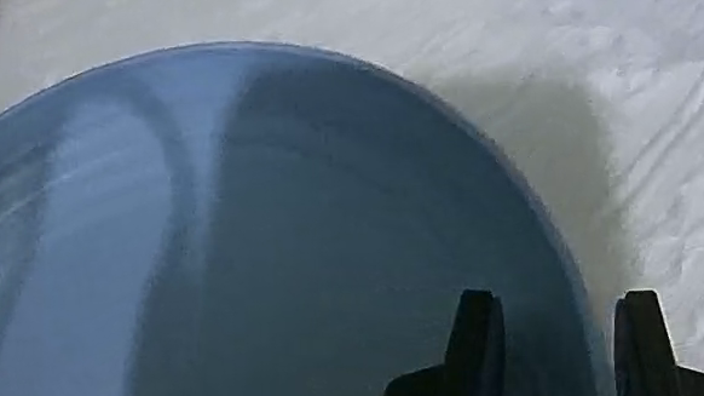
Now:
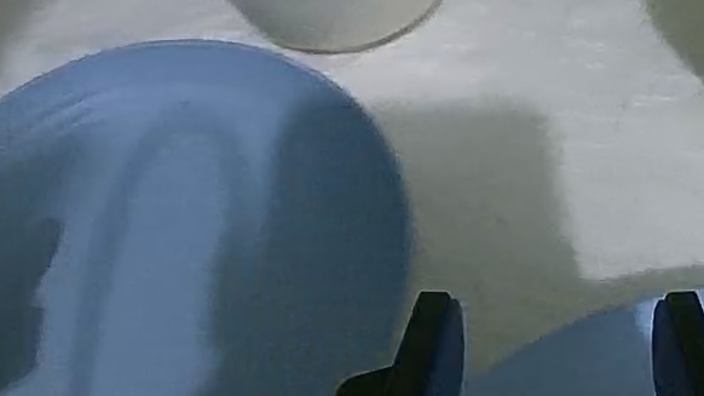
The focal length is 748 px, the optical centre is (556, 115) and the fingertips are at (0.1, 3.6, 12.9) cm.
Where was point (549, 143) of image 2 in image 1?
[99, 5]
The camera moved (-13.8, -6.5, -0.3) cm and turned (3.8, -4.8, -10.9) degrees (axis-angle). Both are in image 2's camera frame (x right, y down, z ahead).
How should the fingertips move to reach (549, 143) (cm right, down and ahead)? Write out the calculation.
Same point in image 1: (99, 5)
Lens distortion: too large to triangulate
Depth ≈ 25.9 cm
Right of the camera = (x - centre x) * depth / focal length = (549 - 556) * 25.9 / 748 = -0.2 cm
Down from the camera = (y - centre y) * depth / focal length = (143 - 115) * 25.9 / 748 = 1.0 cm
From the fingertips = (right, down, depth) - fingertips = (-0.2, 1.0, 25.9) - (0.1, 3.6, 12.9) = (-0.3, -2.6, 13.0) cm
Is that point where the fingertips would close? no
